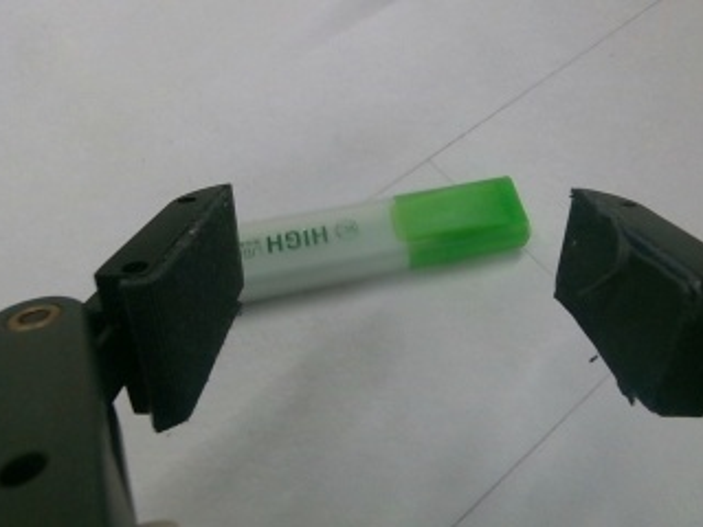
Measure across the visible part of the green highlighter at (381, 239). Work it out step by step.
True size ≈ 2.2 cm
Edges: (374, 204), (387, 270)
Size in pixels = √((387 - 374)² + (270 - 204)²) = 67 px
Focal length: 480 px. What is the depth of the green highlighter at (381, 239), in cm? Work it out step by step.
Distance from the camera = focal length × true size / size in pixels = 480 × 2.2 / 67 = 15.8 cm
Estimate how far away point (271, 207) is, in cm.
17.0
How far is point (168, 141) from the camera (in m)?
0.185
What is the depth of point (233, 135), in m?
0.186
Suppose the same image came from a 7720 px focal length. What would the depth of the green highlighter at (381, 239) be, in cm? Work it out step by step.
Distance from the camera = focal length × true size / size in pixels = 7720 × 2.2 / 67 = 253.5 cm
